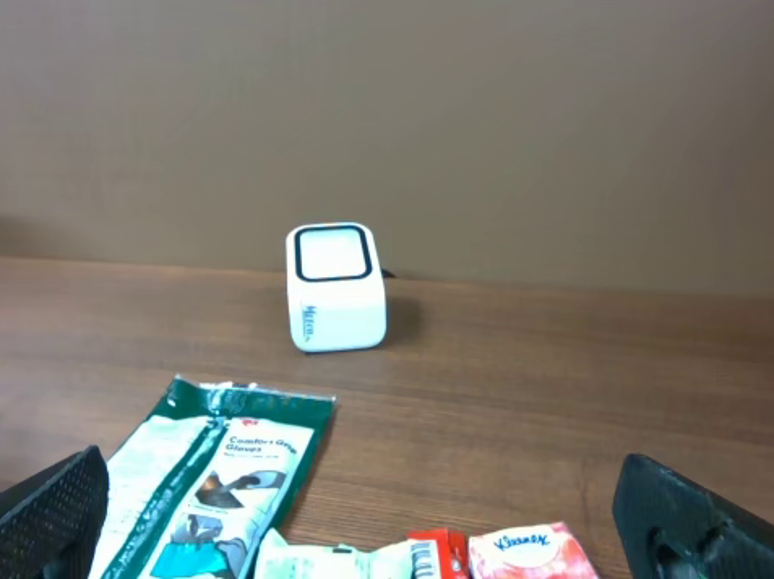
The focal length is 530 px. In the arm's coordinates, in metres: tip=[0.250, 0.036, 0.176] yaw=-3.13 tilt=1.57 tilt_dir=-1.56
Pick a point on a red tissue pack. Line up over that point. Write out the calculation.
Red tissue pack: pixel (529, 553)
Where the gripper would land: below the image
Gap right in the image ≈ 0.084 m
Gap up in the image ≈ 0.118 m
Image right, in the arm's axes = (cos(yaw), sin(yaw)) = (cos(-3.13), sin(-3.13)) = (-1.000, -0.012)
Image up, in the arm's axes = (-sin(yaw), cos(yaw)) = (0.012, -1.000)
Move = gap right · image right + gap up · image up = 0.084 · (-1.000, -0.012) + 0.118 · (0.012, -1.000) = (-0.083, -0.119) m
Target = tip + move = (0.250, 0.036) + (-0.083, -0.119) = (0.167, -0.083) m
Distance to move = √((-0.083)² + (-0.119)²) = 0.145 m
Lined up to begin with (within 0.02 m)? 0.145 ≥ 0.02, so no
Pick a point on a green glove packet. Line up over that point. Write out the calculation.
Green glove packet: pixel (213, 480)
Where the gripper would land: below the image
Gap right in the image ≈ -0.097 m
Gap up in the image ≈ 0.177 m
Image right, in the arm's axes = (cos(yaw), sin(yaw)) = (cos(-3.13), sin(-3.13)) = (-1.000, -0.012)
Image up, in the arm's axes = (-sin(yaw), cos(yaw)) = (0.012, -1.000)
Move = gap right · image right + gap up · image up = -0.097 · (-1.000, -0.012) + 0.177 · (0.012, -1.000) = (0.099, -0.176) m
Target = tip + move = (0.250, 0.036) + (0.099, -0.176) = (0.349, -0.140) m
Distance to move = √(0.099² + (-0.176)²) = 0.202 m
Lined up to begin with (within 0.02 m)? 0.202 ≥ 0.02, so no
